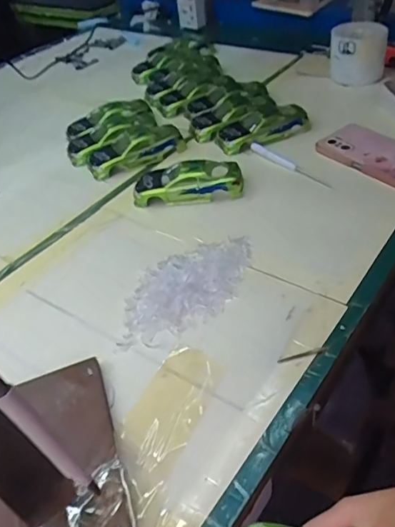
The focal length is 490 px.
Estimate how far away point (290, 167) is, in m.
0.601
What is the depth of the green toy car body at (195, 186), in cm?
57.6
